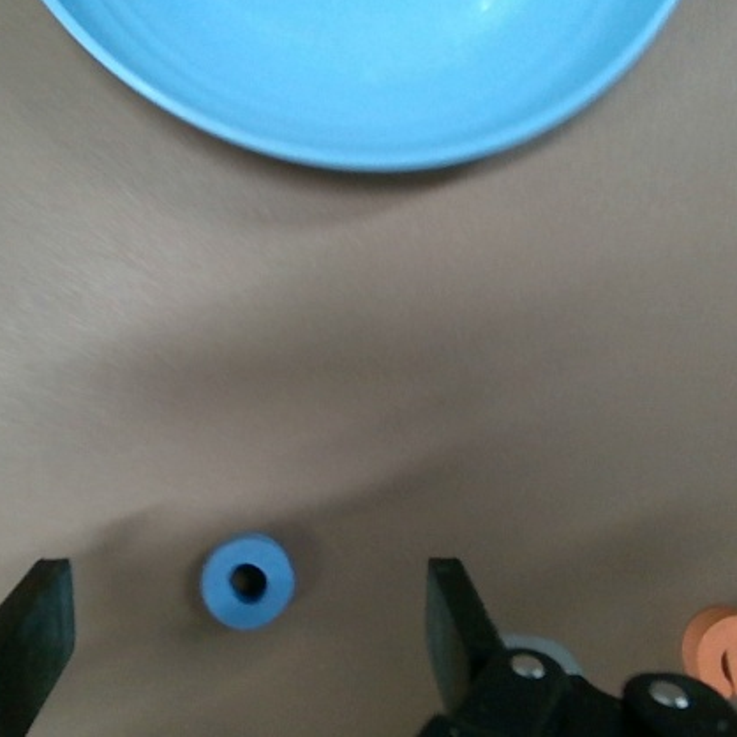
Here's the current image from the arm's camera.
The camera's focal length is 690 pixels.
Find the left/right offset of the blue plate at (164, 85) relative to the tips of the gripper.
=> Around 2.3 cm left.
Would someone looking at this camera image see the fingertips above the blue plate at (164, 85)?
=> No.
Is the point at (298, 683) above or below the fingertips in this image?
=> In the image, the point at (298, 683) is below the fingertips.
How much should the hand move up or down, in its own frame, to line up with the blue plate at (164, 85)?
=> It's 12.2 cm up in the gripper's frame.
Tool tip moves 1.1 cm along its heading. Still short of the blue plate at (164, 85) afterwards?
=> yes
